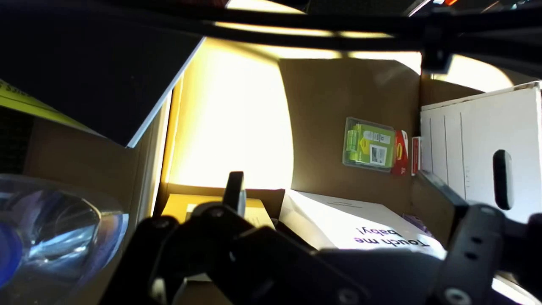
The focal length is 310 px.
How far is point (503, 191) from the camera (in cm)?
53.8
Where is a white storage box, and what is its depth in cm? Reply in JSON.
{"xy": [478, 127], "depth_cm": 58.7}
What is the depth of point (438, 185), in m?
0.14
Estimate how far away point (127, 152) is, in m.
0.29
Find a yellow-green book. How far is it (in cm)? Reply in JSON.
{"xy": [25, 103], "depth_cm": 24.4}
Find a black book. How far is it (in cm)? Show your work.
Location: (102, 85)
Edge pixels: (72, 118), (102, 18)
Size in the image = √((102 - 72)² + (118 - 18)²) = 104 px
Actual size ≈ 9.0 cm
Depth = focal length · actual size / size in the image = 310 · 9.0 / 104 = 26.8 cm
